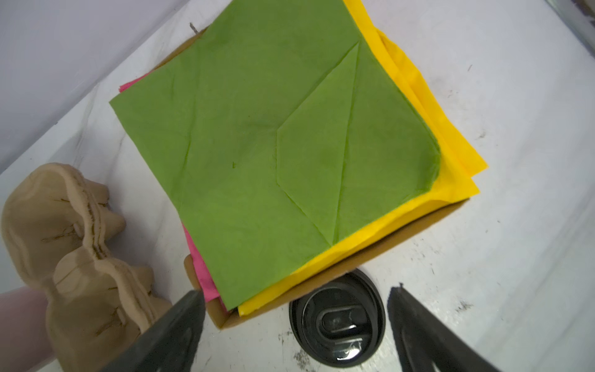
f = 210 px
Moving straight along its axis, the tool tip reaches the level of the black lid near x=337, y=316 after 5 centimeters.
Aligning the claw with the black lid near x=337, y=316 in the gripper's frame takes 4 centimeters to the right and 10 centimeters down.
